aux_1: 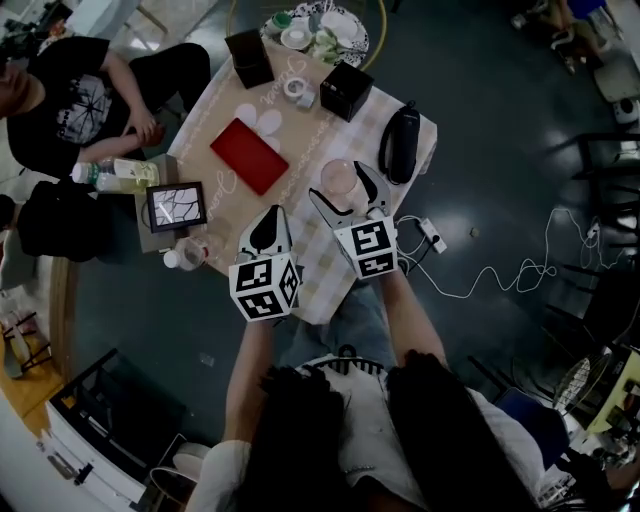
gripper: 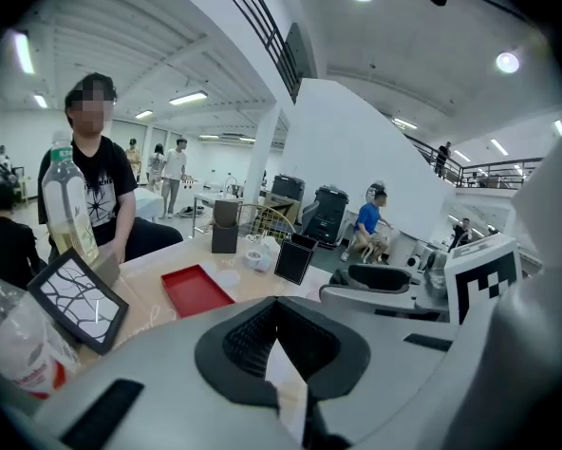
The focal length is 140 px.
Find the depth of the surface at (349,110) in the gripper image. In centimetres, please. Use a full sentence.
The distance between the lens and the surface at (349,110) in the gripper image is 249 centimetres.
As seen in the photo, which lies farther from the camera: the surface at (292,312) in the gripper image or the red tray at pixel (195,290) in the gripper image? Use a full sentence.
Of the two, the surface at (292,312) in the gripper image and the red tray at pixel (195,290) in the gripper image, the farther is the red tray at pixel (195,290) in the gripper image.
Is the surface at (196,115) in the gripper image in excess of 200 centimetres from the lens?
Yes.
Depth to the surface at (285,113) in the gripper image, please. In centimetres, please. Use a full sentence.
The camera is separated from the surface at (285,113) in the gripper image by 259 centimetres.
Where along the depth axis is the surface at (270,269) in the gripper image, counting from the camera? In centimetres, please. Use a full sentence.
Relative to the camera, the surface at (270,269) in the gripper image sits at a depth of 43 centimetres.
